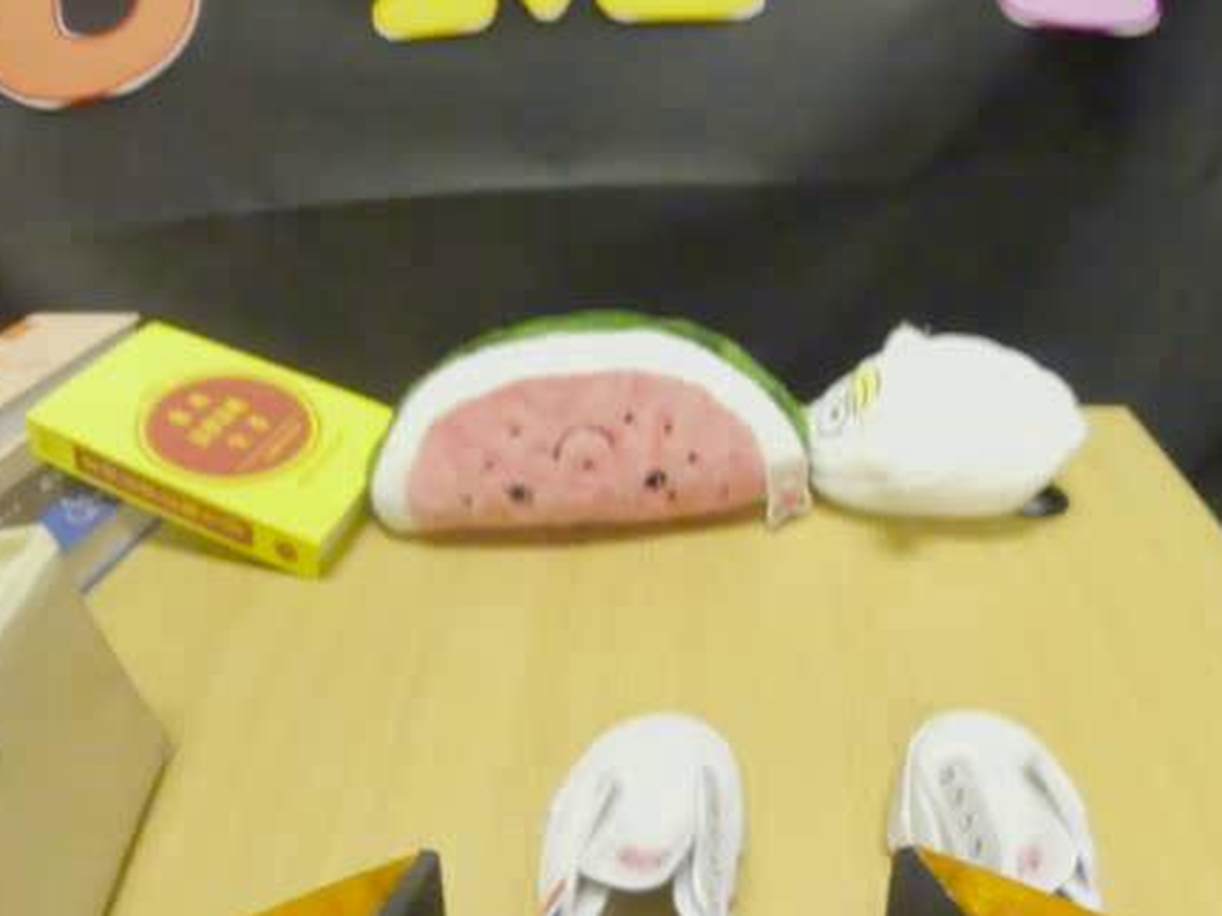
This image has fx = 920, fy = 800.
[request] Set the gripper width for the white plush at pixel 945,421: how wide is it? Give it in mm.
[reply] 200 mm
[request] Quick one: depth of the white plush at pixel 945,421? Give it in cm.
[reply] 58.9 cm
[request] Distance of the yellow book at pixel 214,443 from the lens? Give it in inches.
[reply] 23.9 in
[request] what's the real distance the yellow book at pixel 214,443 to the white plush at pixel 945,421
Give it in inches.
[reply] 20.4 in
